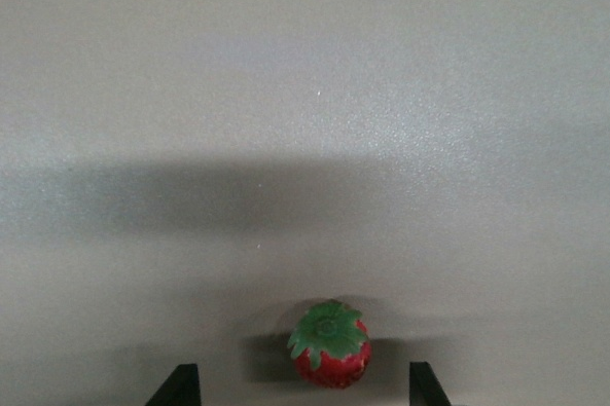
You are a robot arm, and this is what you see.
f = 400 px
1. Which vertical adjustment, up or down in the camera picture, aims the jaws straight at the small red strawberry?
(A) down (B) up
B
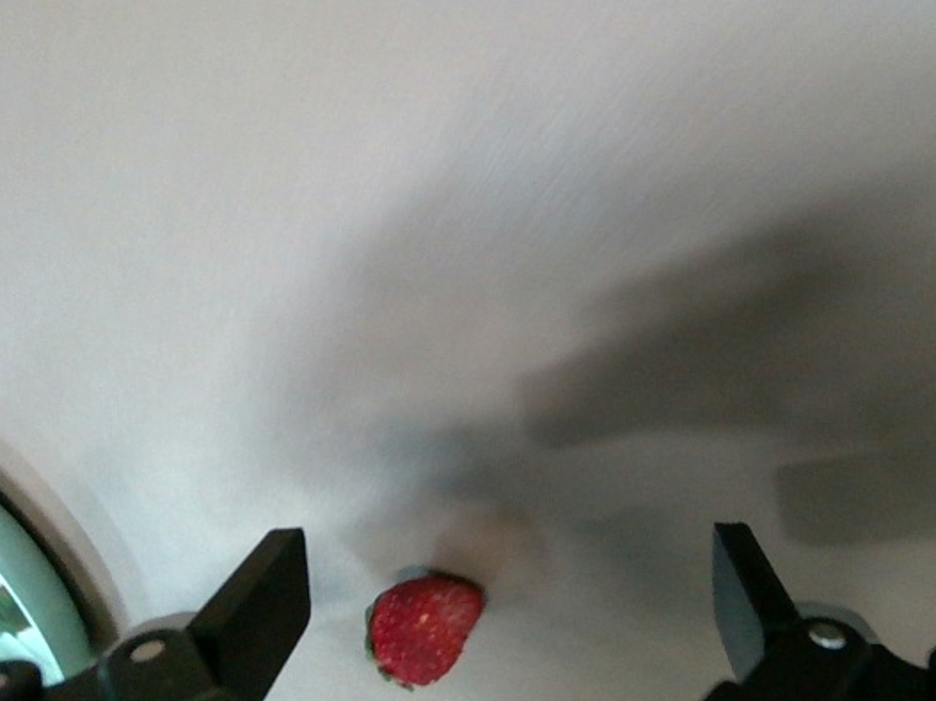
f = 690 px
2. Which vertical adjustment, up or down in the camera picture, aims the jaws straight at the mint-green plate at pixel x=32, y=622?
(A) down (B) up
A
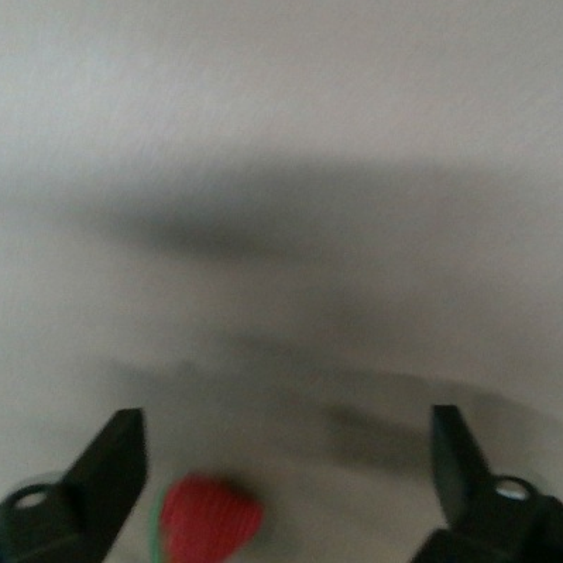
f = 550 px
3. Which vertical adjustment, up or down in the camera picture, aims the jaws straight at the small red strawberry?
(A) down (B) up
A
